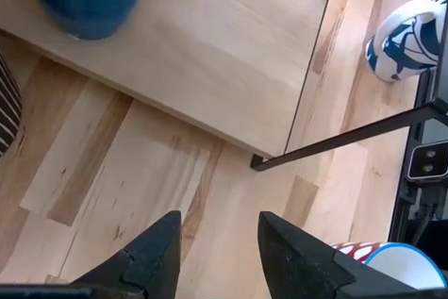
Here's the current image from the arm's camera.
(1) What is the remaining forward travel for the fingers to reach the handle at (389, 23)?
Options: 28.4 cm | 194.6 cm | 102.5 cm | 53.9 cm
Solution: 28.4 cm
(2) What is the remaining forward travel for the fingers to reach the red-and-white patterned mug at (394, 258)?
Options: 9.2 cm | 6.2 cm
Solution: 9.2 cm
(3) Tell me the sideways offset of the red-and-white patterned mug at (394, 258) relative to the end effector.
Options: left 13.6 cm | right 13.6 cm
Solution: right 13.6 cm
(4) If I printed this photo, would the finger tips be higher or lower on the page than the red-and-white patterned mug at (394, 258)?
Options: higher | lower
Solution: higher
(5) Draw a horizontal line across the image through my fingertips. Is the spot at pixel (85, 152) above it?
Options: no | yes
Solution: yes
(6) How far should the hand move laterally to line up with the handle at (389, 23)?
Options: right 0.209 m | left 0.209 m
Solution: right 0.209 m
